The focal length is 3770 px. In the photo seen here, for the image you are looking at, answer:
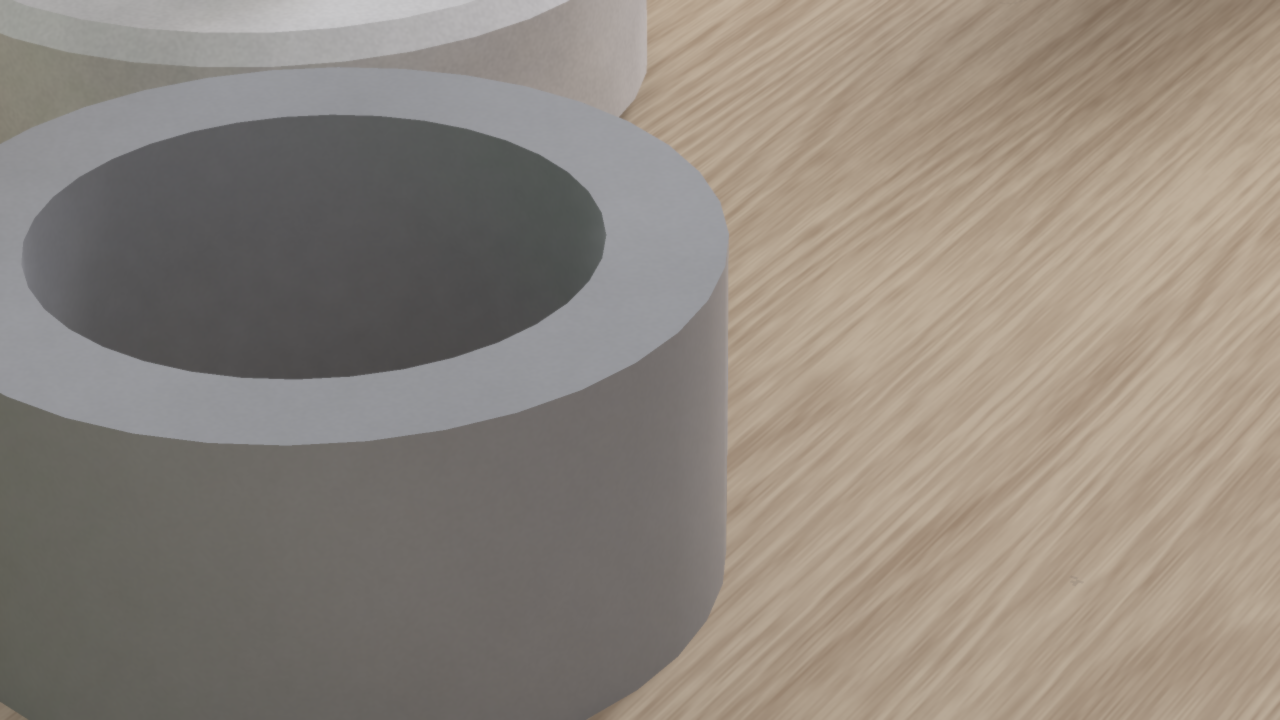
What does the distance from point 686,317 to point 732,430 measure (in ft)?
0.242

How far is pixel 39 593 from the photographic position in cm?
46.7

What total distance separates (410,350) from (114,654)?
9.1 cm

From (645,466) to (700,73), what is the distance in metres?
0.193

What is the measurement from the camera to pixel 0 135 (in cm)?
60.3

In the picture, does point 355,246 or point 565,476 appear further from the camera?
point 355,246

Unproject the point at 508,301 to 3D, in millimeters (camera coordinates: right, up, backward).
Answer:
(-18, 8, -530)

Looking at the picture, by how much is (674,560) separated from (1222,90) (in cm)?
20.1

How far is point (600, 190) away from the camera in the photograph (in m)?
0.504

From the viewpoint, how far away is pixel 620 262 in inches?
19.12

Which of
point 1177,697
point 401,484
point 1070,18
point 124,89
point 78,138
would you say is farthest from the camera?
point 1070,18

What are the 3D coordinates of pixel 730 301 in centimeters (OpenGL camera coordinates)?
(1.4, 0.9, -57.9)

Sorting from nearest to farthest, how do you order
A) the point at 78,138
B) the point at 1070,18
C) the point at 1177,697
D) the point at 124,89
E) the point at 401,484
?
the point at 401,484 < the point at 1177,697 < the point at 78,138 < the point at 124,89 < the point at 1070,18

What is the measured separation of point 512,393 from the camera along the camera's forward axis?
45.5cm

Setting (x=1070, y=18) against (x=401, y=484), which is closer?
(x=401, y=484)

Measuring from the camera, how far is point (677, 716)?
0.480 meters

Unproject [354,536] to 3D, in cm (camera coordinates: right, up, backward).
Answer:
(-3.4, -2.1, -45.2)

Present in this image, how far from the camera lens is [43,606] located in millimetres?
468

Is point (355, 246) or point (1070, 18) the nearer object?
point (355, 246)

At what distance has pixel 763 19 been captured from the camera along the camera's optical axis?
2.208 ft

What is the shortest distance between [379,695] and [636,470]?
0.042 meters

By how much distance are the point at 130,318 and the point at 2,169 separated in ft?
0.097

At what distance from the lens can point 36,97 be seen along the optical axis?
0.594 meters
